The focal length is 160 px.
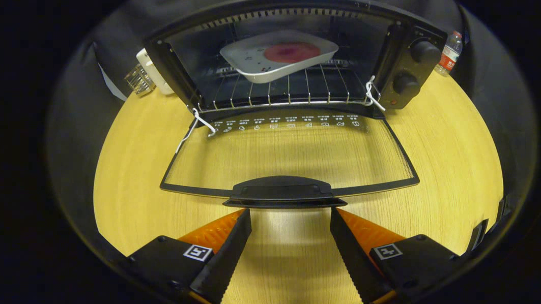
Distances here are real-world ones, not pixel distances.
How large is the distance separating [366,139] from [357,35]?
0.19 metres

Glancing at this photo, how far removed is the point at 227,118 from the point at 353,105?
0.17 metres

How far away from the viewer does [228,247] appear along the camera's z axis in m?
0.09

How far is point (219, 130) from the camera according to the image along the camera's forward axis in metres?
0.22

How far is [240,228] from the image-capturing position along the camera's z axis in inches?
4.70

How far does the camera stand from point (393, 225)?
5.21 inches

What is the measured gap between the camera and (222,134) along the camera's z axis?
0.768 feet

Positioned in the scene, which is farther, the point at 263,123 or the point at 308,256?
the point at 263,123

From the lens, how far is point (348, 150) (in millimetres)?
194

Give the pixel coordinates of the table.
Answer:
(447, 161)

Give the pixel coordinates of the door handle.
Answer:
(281, 192)

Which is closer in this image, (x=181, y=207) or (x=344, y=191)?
(x=344, y=191)

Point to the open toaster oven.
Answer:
(289, 60)

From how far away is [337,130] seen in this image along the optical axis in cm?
20.9

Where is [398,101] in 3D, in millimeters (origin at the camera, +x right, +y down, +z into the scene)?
(186, -84, 176)

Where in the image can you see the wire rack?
[279,91]

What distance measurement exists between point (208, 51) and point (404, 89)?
0.30 m

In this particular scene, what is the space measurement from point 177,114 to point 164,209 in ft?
0.67

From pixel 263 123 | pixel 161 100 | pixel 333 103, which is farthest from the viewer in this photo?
pixel 161 100

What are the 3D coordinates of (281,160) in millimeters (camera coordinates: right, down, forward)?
(14, 12, 205)

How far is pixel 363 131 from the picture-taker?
19.8 cm
